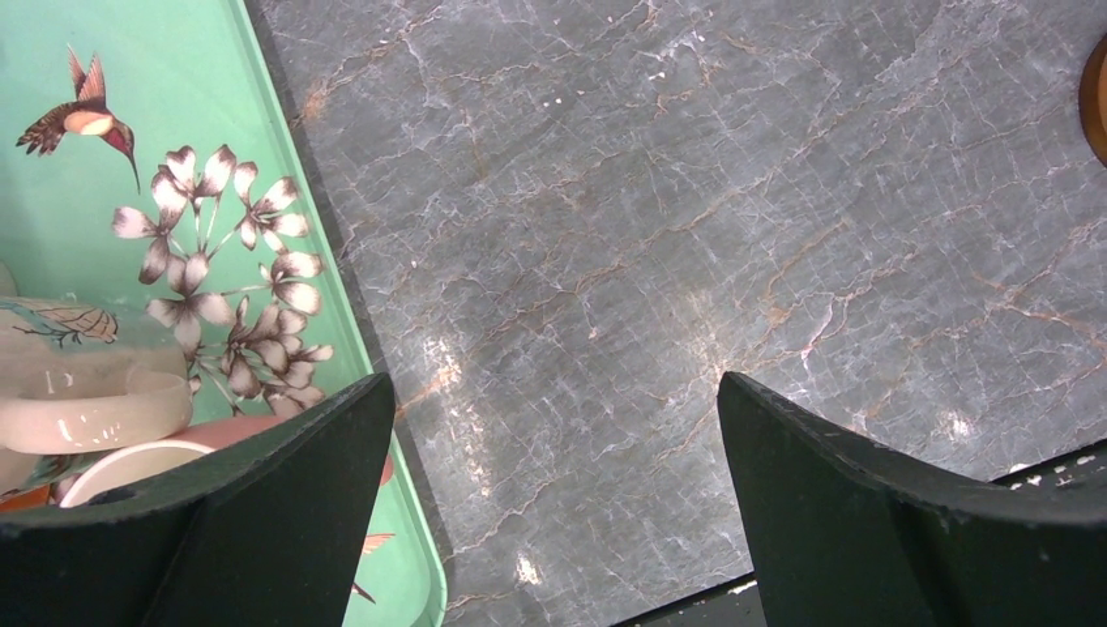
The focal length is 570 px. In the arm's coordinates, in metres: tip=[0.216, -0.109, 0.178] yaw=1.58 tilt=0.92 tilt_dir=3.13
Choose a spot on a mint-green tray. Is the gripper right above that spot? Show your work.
Mint-green tray: pixel (90, 229)
Going straight down, the gripper lands at: (547, 361)
Error right in the picture ~ -0.245 m
Error up in the picture ~ 0.071 m
Picture right, in the arm's axes = (cos(yaw), sin(yaw)) = (cos(1.58), sin(1.58)) = (-0.009, 1.000)
Picture up, in the arm's axes = (-sin(yaw), cos(yaw)) = (-1.000, -0.009)
Move = error right * picture right + error up * picture up = -0.245 * (-0.009, 1.000) + 0.071 * (-1.000, -0.009) = (-0.069, -0.246) m
Goal = tip + move = (0.216, -0.109) + (-0.069, -0.246) = (0.147, -0.355) m
Distance to move = sqrt((-0.069)**2 + (-0.246)**2) = 0.255 m
Lined up (within 0.02 m)? 0.255 >= 0.02, so no
